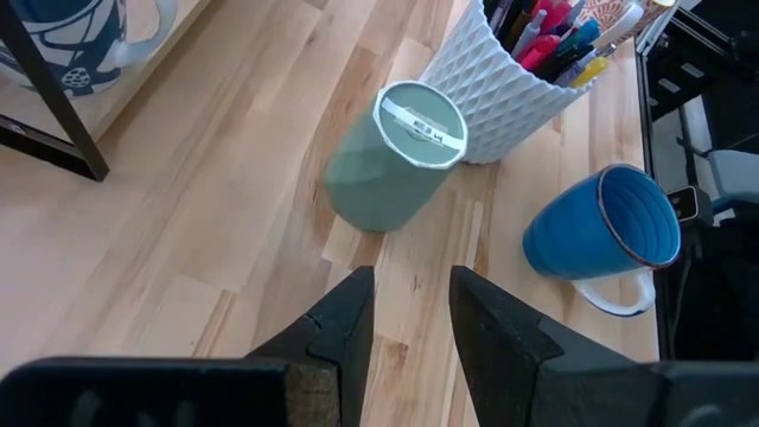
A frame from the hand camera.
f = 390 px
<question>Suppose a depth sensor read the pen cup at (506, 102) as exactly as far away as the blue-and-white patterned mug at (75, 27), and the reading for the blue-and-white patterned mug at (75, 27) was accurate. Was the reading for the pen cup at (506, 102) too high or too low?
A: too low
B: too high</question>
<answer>A</answer>
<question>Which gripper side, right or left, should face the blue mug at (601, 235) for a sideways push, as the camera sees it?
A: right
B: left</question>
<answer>A</answer>
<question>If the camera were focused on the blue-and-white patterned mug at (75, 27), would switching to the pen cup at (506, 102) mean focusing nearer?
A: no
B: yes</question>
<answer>A</answer>
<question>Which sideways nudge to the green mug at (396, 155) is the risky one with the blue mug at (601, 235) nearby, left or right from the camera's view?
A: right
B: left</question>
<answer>A</answer>
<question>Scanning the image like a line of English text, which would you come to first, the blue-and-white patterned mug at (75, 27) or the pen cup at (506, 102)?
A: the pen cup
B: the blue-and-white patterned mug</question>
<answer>B</answer>
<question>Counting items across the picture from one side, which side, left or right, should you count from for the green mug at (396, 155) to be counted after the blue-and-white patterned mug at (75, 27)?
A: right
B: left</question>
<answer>B</answer>
